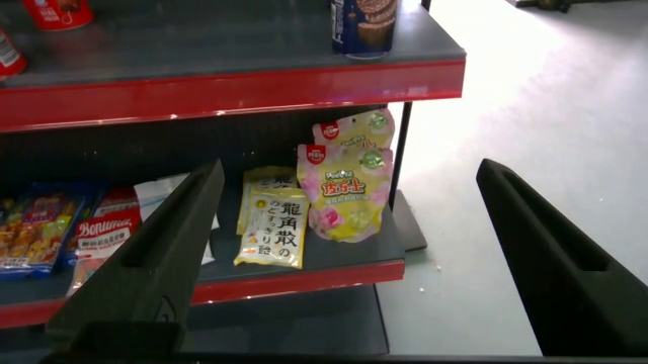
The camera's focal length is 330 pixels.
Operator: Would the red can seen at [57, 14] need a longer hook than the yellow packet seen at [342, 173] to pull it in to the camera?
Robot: no
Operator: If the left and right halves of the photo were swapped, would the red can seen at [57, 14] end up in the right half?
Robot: yes
